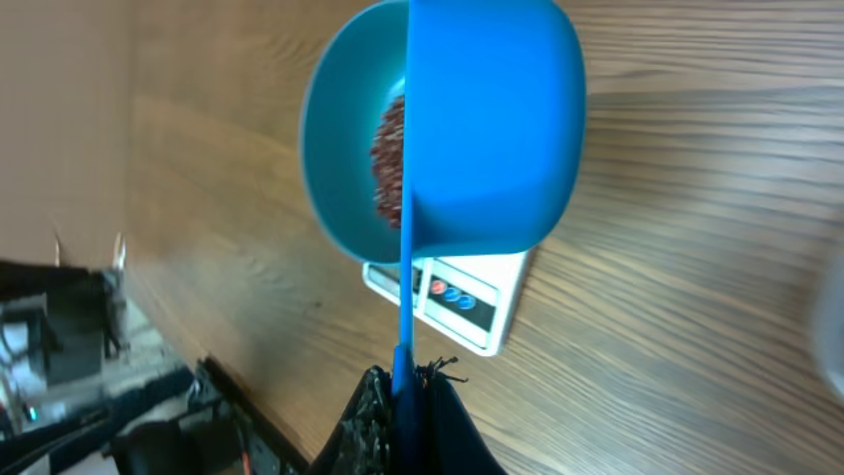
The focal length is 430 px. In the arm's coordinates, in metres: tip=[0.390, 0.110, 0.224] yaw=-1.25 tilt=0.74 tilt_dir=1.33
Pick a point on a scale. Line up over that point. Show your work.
Scale: pixel (467, 288)
Going straight down, the gripper lands at: (636, 273)
Error right in the image ≈ -0.118 m
Error up in the image ≈ -0.022 m
Image right, in the arm's axes = (cos(yaw), sin(yaw)) = (cos(-1.25), sin(-1.25)) = (0.315, -0.949)
Image up, in the arm's axes = (-sin(yaw), cos(yaw)) = (0.949, 0.315)
Move = error right × image right + error up × image up = -0.118 × (0.315, -0.949) + (-0.022) × (0.949, 0.315) = (-0.058, 0.105) m
Target = tip + move = (0.390, 0.110) + (-0.058, 0.105) = (0.332, 0.215) m
Length of the move = √((-0.058)² + 0.105²) = 0.120 m
Lined up to begin with (within 0.02 m)? 0.120 ≥ 0.02, so no
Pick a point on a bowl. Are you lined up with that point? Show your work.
Bowl: pixel (356, 86)
Going straight down, the gripper lands at: (636, 273)
Error right in the image ≈ -0.189 m
Error up in the image ≈ 0.135 m
Image right, in the arm's axes = (cos(yaw), sin(yaw)) = (cos(-1.25), sin(-1.25)) = (0.315, -0.949)
Image up, in the arm's axes = (-sin(yaw), cos(yaw)) = (0.949, 0.315)
Move = error right × image right + error up × image up = -0.189 × (0.315, -0.949) + 0.135 × (0.949, 0.315) = (0.069, 0.222) m
Target = tip + move = (0.390, 0.110) + (0.069, 0.222) = (0.459, 0.332) m
Length of the move = √(0.069² + 0.222²) = 0.232 m
Lined up (within 0.02 m)? 0.232 ≥ 0.02, so no
